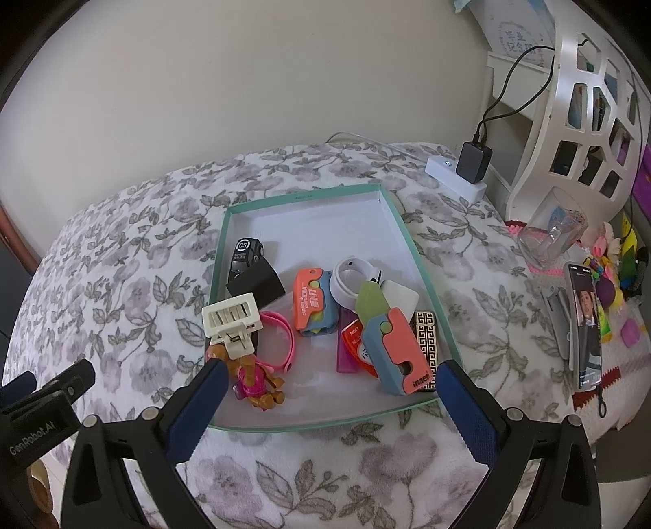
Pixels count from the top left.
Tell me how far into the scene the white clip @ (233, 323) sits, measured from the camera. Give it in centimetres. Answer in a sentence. The distance between the lens and the white clip @ (233, 323) is 19.9 cm.
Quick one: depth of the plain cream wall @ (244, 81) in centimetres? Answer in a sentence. The camera is separated from the plain cream wall @ (244, 81) by 38.0 cm.
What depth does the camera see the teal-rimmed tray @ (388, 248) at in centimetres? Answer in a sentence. The teal-rimmed tray @ (388, 248) is at a depth of 30.8 cm.
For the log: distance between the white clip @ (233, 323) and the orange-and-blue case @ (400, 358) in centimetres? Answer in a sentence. From the white clip @ (233, 323) to the orange-and-blue case @ (400, 358) it is 14.0 cm.
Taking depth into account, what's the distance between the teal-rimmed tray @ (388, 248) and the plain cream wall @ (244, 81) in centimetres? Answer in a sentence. The straight-line distance between the teal-rimmed tray @ (388, 248) and the plain cream wall @ (244, 81) is 47.5 cm.
